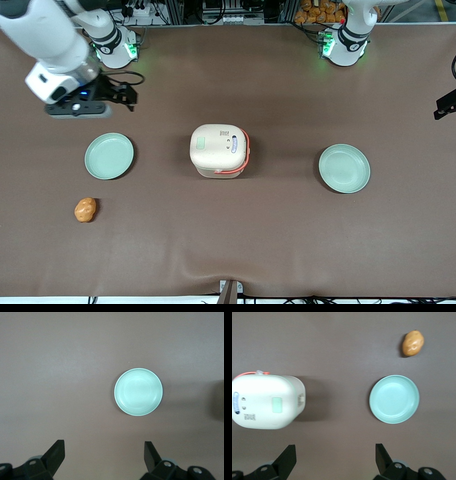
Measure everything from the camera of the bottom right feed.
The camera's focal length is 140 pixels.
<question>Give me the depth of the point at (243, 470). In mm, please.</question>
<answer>Around 607 mm.</answer>
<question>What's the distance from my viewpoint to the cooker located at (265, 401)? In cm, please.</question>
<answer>Maybe 37.2 cm.</answer>
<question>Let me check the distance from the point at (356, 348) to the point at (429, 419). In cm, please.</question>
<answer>I get 43.2 cm.</answer>
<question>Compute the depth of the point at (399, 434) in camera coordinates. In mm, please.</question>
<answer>587 mm or so.</answer>
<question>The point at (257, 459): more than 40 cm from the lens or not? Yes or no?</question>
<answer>yes</answer>
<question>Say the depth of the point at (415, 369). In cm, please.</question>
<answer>Approximately 54.5 cm.</answer>
